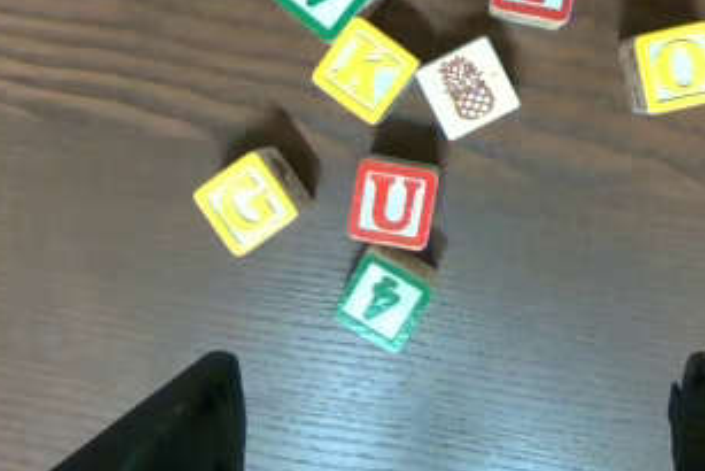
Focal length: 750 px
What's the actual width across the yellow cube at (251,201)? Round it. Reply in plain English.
A grasp on the yellow cube at (251,201) requires a jaw opening of about 4 centimetres.
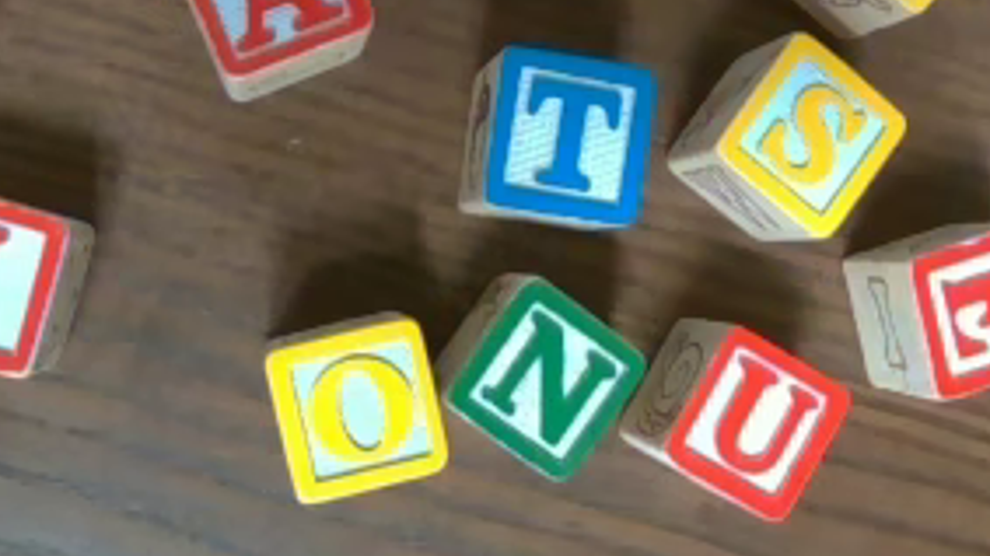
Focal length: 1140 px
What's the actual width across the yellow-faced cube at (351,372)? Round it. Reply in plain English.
A grasp on the yellow-faced cube at (351,372) requires a jaw opening of about 3 centimetres.
